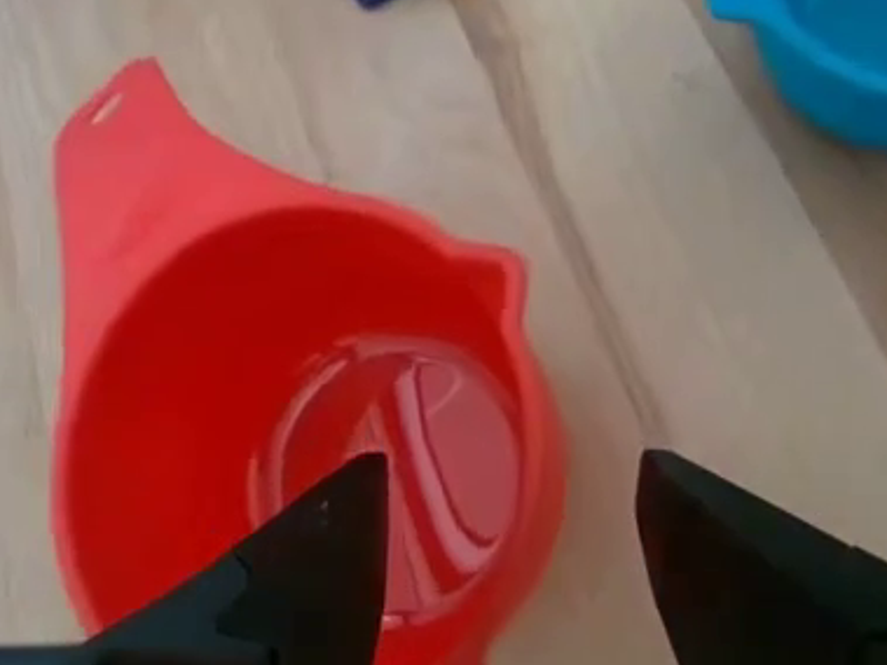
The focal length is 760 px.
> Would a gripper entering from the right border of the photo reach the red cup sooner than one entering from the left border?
no
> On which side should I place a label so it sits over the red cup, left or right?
left
